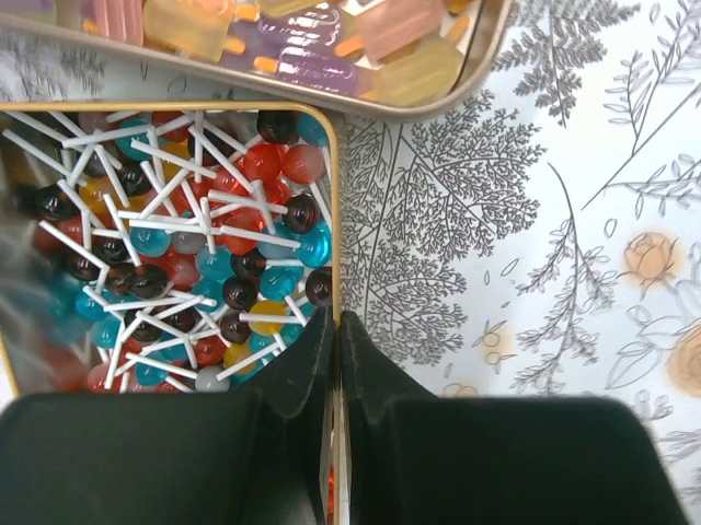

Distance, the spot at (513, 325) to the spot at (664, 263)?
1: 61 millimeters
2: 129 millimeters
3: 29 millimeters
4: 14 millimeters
1
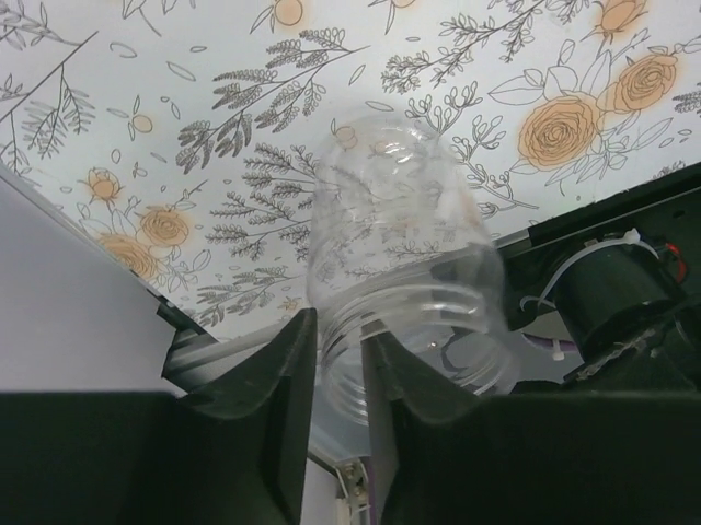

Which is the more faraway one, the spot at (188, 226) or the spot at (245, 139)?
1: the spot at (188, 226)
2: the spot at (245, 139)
1
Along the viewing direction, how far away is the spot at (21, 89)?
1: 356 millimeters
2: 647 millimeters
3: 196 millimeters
3
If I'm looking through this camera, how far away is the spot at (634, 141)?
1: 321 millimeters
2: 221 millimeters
2
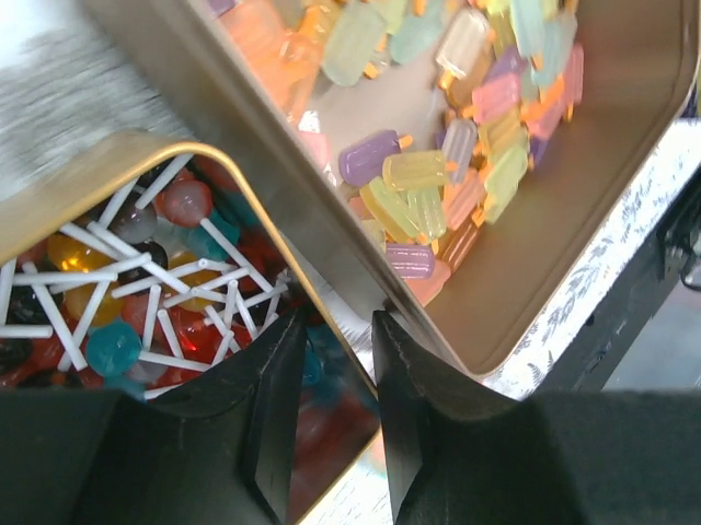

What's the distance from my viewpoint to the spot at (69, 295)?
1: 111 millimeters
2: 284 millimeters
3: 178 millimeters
1
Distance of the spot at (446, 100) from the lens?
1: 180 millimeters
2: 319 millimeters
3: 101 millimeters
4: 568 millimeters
1
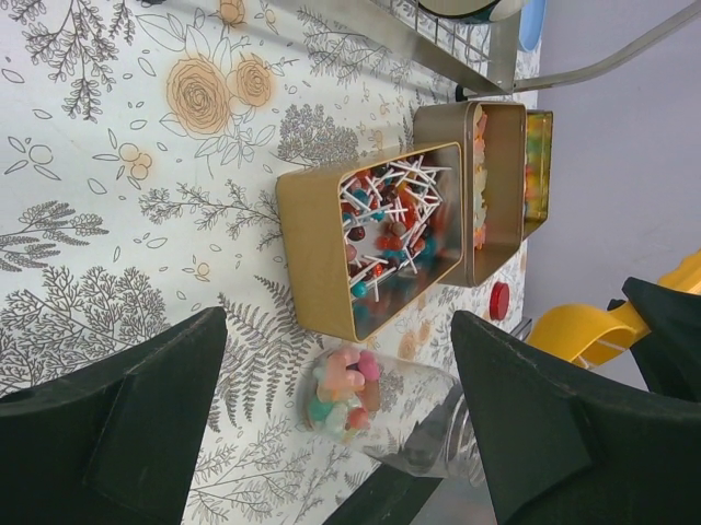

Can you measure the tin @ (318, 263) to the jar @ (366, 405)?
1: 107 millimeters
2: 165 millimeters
1
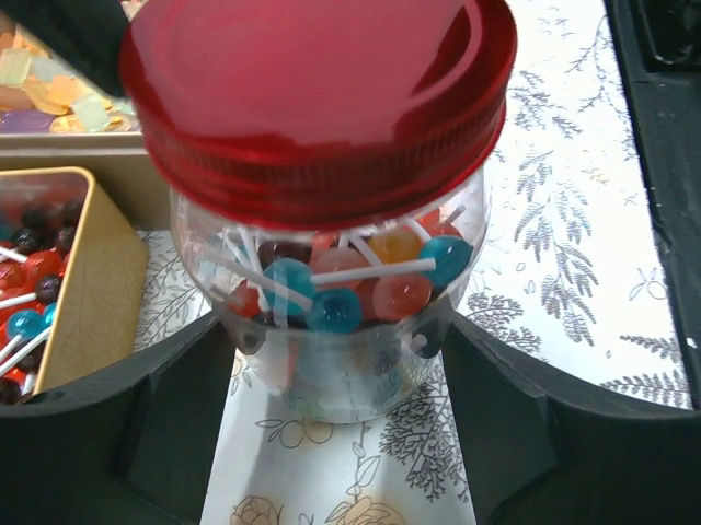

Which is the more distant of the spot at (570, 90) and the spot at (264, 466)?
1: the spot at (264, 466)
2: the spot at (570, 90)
2
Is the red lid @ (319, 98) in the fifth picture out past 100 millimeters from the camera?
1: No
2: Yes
1
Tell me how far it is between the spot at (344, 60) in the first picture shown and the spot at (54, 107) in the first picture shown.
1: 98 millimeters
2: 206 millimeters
1
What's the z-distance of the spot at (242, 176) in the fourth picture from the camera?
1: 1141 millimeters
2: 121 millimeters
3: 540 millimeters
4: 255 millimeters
4
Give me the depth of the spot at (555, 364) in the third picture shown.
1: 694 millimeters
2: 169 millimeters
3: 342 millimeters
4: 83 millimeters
3
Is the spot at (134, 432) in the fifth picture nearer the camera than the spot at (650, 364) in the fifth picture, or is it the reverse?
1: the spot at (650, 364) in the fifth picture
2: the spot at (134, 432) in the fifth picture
2
